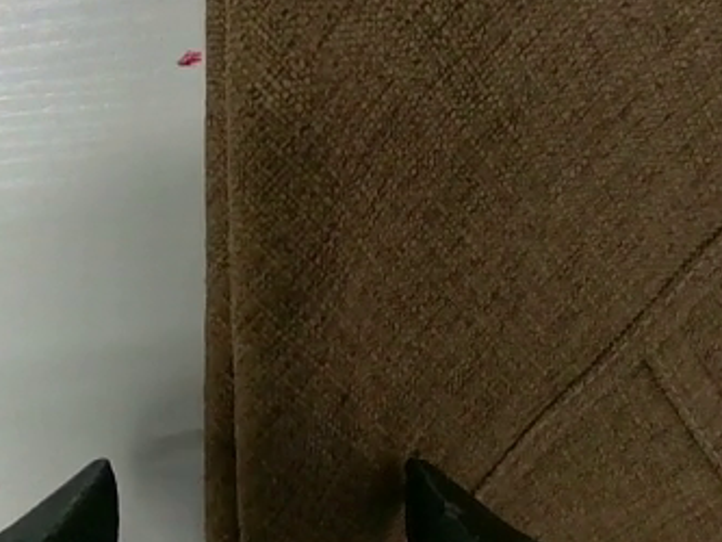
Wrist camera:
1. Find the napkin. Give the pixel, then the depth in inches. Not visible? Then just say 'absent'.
x=553, y=165, 5.8 in
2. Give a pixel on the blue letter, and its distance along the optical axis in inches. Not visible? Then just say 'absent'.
absent
